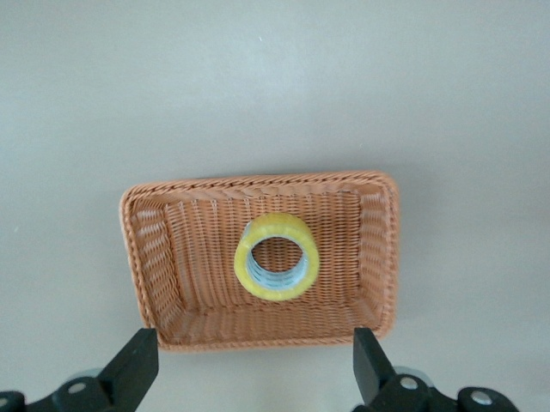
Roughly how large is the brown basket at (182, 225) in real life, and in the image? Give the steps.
Real size ~ 34.0 cm
Opposite edges: (131, 268), (397, 254)
Size in pixels = sqrt((397 - 131)**2 + (268 - 254)**2) = 266 px
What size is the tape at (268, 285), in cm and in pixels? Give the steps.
Real size ~ 11.6 cm
Opposite edges: (276, 213), (276, 300)
Size in pixels = 300 - 213 = 87 px
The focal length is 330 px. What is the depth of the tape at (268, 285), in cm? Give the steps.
Depth = focal length * real size / size in pixels = 330 * 11.6 / 87 = 44.0 cm
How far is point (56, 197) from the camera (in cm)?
46.3
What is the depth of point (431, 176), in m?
0.458
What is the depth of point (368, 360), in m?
0.123
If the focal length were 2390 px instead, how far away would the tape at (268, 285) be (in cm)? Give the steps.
Depth = focal length * real size / size in pixels = 2390 * 11.6 / 87 = 318.7 cm
